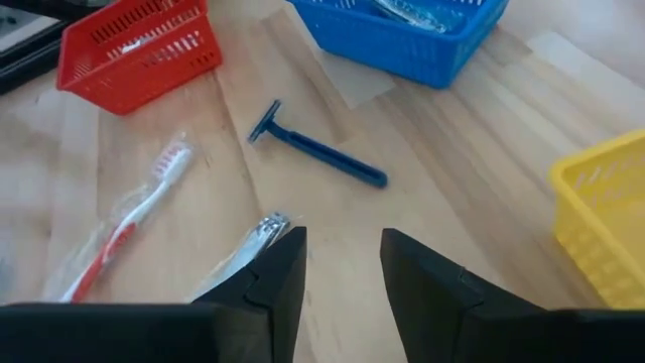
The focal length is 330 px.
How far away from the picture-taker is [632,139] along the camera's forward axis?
5.18 inches

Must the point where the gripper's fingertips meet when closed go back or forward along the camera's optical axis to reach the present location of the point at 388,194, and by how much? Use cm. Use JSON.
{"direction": "forward", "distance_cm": 10.3}

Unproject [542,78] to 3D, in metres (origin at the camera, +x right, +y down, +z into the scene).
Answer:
(0.154, -0.072, 0.224)

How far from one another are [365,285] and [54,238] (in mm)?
267

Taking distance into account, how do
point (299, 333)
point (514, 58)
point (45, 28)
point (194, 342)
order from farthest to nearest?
1. point (45, 28)
2. point (514, 58)
3. point (299, 333)
4. point (194, 342)

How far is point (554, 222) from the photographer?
0.525 feet

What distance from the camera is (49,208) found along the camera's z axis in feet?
0.970

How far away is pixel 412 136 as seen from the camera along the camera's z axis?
22.9 cm

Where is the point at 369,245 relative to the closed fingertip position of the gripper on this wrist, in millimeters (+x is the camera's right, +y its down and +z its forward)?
(19, 20, 90)

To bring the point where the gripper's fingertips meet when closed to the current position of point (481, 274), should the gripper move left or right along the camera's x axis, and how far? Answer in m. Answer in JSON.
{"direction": "right", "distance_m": 0.076}

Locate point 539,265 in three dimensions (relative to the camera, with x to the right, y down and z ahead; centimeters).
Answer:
(11.4, 4.4, 16.9)

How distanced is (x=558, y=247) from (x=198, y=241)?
22.3 centimetres

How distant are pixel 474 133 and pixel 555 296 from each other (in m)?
0.107

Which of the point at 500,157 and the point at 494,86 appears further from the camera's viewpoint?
the point at 494,86

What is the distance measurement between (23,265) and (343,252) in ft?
0.888

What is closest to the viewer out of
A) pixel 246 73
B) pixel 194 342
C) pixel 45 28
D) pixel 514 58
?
pixel 194 342

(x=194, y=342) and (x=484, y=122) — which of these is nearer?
(x=194, y=342)

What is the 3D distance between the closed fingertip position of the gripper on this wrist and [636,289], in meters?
0.109

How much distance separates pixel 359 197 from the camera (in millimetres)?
217

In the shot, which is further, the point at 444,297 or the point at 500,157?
the point at 500,157

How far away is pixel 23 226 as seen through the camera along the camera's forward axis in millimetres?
293

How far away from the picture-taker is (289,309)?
77 millimetres

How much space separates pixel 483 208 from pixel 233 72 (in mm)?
255

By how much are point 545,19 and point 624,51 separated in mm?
58

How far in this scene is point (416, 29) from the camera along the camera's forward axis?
201 mm

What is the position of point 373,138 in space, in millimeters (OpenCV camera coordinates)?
(38, -32, 237)

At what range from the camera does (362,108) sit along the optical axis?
25.4cm
